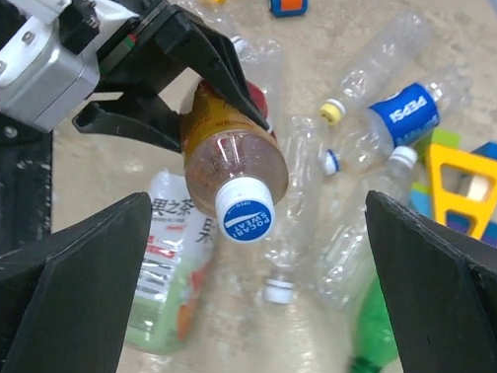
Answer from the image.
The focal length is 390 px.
1. Advance the TCP 50 mm along its approach direction: would it remain short of the green bottle?
No
2. Give the straight-line distance between the white cap @ (246, 212) and the tool tip. Report lengths in millimeters.
46 mm
3. Sideways distance, fingertips to the green bottle, in millimeters?
115 mm right
